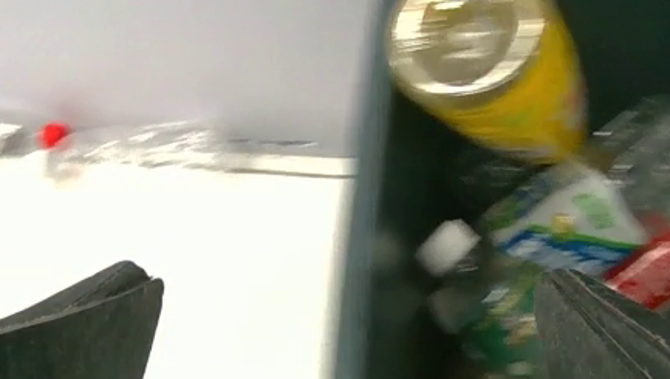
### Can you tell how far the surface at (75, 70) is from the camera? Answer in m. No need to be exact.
It's roughly 0.67 m from the lens.

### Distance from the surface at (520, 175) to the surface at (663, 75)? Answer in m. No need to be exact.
That's roughly 0.11 m.

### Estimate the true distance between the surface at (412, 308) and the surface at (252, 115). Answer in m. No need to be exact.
Approximately 0.41 m.

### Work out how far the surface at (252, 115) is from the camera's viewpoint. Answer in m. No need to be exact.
It's roughly 0.68 m from the lens.

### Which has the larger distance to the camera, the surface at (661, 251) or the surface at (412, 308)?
The surface at (661, 251) is further.

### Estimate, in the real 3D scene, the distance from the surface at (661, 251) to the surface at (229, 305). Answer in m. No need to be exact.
Straight line: 0.38 m.

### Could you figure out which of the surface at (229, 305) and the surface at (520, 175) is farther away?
The surface at (229, 305) is further away.

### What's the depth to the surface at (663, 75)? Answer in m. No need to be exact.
0.41 m.

